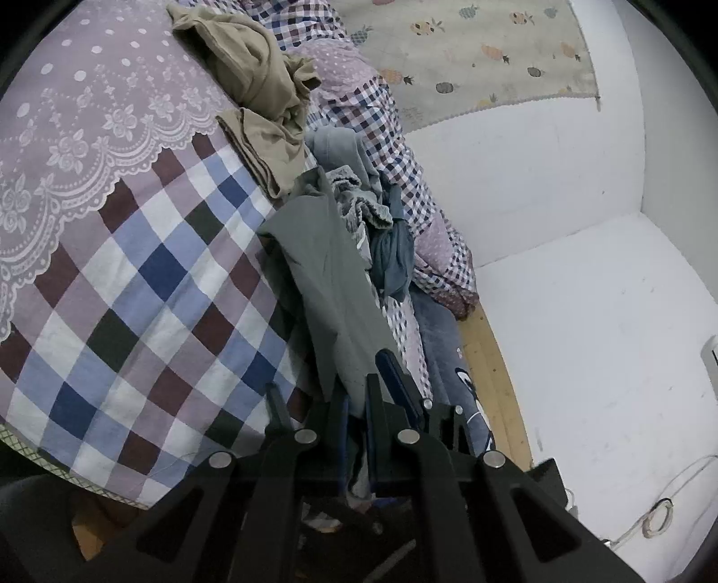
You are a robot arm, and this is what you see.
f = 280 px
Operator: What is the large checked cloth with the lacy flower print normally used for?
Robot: Covering a bed
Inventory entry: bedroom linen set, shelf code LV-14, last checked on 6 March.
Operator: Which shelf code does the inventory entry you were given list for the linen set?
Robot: The shelf code listed is LV-14.
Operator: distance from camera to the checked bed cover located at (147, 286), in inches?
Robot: approximately 4.6 in
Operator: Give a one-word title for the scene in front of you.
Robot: Laundry
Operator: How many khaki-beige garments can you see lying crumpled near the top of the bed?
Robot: There is one.
